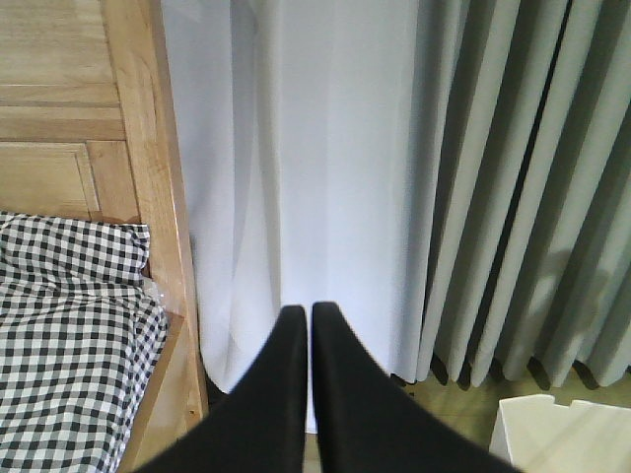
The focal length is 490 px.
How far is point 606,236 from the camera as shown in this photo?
1046 mm

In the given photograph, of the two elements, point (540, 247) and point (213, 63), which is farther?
point (540, 247)

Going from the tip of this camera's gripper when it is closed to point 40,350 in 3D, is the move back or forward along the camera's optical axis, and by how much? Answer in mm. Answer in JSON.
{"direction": "forward", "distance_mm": 515}

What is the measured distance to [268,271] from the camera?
935mm

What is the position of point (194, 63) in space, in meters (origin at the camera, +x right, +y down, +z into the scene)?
(-0.188, -0.259, 0.831)

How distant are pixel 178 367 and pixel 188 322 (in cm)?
8.1

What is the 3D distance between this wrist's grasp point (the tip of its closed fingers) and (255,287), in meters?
0.844

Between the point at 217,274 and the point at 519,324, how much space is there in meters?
0.776

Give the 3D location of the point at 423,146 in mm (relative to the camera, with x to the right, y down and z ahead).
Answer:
(214, -126, 887)

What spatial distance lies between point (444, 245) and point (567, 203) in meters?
0.267

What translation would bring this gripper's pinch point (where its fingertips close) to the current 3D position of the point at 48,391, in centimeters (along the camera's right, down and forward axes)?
(-31.4, 18.5, 47.9)

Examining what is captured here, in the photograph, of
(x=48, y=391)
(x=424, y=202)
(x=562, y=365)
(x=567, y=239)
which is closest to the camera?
(x=48, y=391)

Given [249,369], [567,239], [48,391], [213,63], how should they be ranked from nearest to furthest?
[249,369] < [48,391] < [213,63] < [567,239]

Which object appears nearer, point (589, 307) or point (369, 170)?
point (369, 170)

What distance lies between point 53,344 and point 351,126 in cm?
56.7

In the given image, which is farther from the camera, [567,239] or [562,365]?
[562,365]

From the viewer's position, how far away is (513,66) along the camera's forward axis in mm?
885

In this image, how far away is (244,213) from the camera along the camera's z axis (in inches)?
36.39

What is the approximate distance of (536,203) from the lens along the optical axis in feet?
3.295

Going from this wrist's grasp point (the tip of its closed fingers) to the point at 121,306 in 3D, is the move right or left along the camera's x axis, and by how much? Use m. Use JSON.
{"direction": "left", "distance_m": 0.271}

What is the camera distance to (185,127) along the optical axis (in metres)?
0.865

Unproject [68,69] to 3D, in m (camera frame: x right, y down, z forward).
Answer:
(-0.339, -0.209, 0.702)

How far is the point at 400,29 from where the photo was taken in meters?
0.783

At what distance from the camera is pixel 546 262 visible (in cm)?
111.6

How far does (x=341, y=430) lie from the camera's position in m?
0.071

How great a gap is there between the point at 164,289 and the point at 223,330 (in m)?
0.169

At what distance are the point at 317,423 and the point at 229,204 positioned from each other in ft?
2.740
